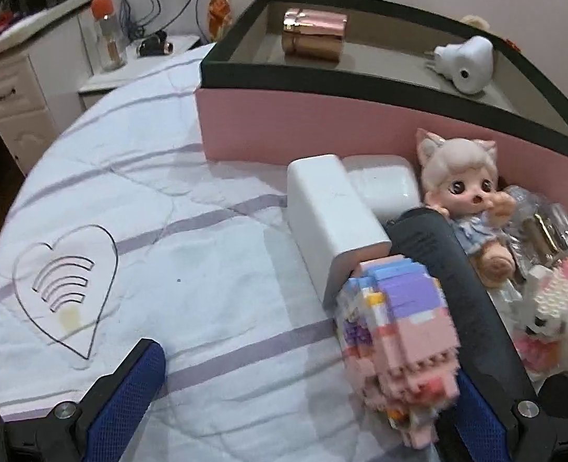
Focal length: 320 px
How far off is the spot at (332, 110) from whoever took this picture, in meters? Number only. 0.148
How far is the spot at (156, 281) from the spot at (462, 414), in meters? Number only. 0.127
distance from camera to the spot at (494, 10), in meters? Number only. 0.746
